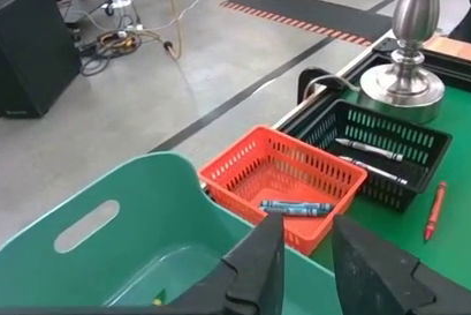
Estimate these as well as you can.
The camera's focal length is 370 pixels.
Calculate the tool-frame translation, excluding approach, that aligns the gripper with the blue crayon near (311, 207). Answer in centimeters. Move the gripper 3.0 centimeters right and 13.5 centimeters down.
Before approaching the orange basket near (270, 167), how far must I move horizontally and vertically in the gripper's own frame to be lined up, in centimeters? You'd move 1.8 centimeters left and 11.3 centimeters down.
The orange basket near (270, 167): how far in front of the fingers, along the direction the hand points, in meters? Close to 0.355 meters.
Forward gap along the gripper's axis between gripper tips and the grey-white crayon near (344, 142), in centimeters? 39.5 centimeters.
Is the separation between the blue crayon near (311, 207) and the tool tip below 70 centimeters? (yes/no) yes
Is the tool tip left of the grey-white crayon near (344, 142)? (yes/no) yes
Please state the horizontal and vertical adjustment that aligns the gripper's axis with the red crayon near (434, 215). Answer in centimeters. To line the gripper up with the red crayon near (434, 215) in its own frame, it should move 16.7 centimeters right and 13.9 centimeters down.
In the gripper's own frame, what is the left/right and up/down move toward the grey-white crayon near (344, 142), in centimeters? It's 8.4 centimeters right and 9.0 centimeters down.
